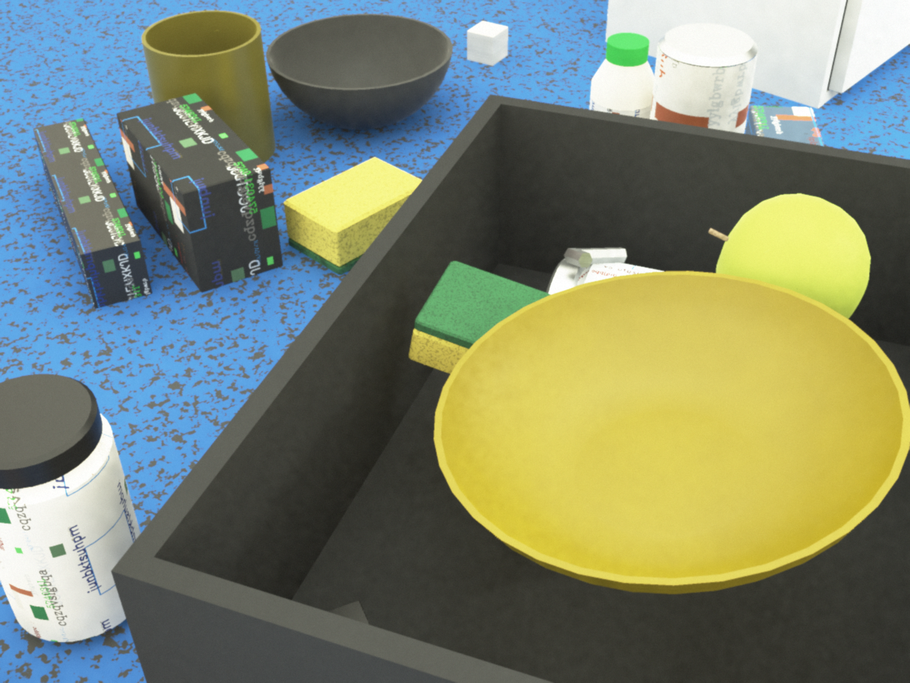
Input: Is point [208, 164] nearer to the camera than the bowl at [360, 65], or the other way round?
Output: Point [208, 164] is closer to the camera.
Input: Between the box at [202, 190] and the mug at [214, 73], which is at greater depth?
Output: The mug is further away.
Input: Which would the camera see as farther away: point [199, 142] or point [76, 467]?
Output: That would be point [199, 142].
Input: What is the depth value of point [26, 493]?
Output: Point [26, 493] sits about 43.5 centimeters away.
